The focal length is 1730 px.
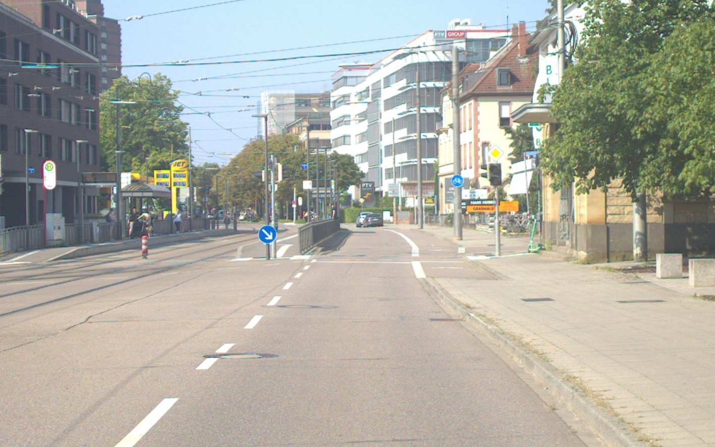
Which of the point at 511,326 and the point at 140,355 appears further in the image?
the point at 511,326

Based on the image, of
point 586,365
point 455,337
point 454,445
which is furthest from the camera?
point 455,337

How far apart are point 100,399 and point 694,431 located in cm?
517

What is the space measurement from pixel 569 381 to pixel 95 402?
4.01 metres

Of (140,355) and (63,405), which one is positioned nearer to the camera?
(63,405)

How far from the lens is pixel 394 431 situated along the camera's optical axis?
1203 centimetres

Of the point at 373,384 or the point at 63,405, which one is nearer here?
the point at 63,405

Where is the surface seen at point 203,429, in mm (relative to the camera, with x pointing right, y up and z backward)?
(-1063, -1415, -11957)

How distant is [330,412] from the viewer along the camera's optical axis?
13.1 metres

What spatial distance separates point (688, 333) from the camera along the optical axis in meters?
19.2

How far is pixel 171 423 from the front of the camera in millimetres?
12298

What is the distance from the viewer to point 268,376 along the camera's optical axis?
15.8 m

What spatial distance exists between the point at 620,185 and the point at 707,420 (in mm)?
28468

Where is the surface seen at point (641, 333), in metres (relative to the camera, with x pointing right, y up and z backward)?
(3.22, -1.24, -19.61)

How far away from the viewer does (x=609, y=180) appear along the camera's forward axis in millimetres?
40361

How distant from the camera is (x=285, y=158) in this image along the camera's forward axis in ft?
189

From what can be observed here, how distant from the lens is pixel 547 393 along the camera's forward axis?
580 inches

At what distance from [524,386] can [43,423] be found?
4611 millimetres

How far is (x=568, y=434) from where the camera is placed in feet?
39.2

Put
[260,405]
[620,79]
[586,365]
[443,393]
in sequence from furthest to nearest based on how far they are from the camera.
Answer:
[620,79], [586,365], [443,393], [260,405]

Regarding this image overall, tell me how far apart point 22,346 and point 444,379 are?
661cm

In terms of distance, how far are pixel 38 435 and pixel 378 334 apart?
10.1 meters

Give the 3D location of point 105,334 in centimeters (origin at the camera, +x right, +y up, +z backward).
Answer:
(-326, -142, -2229)
